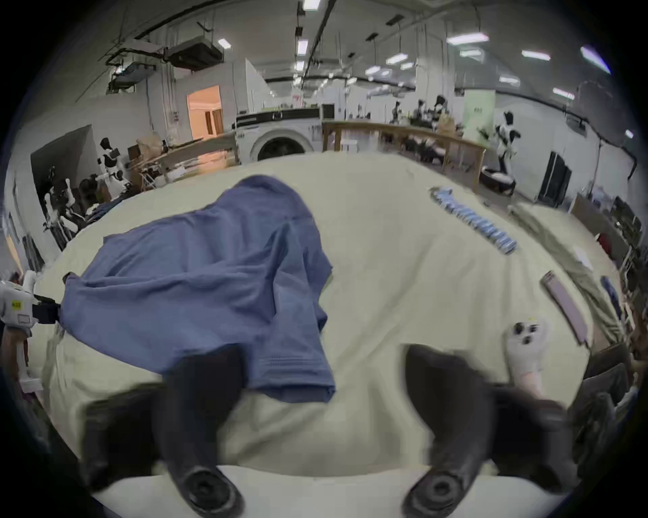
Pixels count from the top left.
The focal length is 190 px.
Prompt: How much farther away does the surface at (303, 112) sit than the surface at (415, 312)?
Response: 83.3 centimetres

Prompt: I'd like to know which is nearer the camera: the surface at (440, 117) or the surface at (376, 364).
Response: the surface at (376, 364)

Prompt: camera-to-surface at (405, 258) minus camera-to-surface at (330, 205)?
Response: -12.4 centimetres

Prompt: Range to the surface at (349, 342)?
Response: 16.9 centimetres

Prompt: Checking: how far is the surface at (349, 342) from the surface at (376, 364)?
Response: 3.3 centimetres

